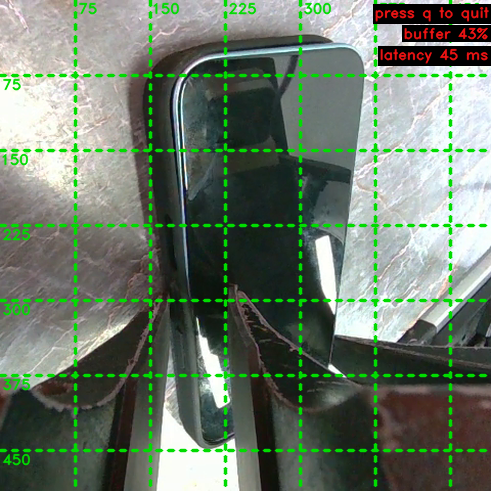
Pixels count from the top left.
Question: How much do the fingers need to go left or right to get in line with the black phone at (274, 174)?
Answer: Right: 2.5 cm

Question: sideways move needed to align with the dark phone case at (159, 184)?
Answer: Left: 1.1 cm

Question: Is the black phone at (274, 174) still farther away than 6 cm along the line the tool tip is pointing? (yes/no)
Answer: No

